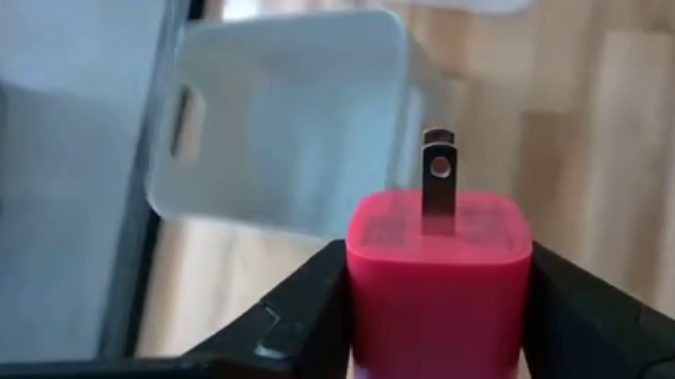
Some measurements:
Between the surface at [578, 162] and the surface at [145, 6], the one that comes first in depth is the surface at [578, 162].
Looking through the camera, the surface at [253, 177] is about 0.42 m away.
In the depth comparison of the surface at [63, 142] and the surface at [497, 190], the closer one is the surface at [497, 190].
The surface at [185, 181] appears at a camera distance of 0.39 m.
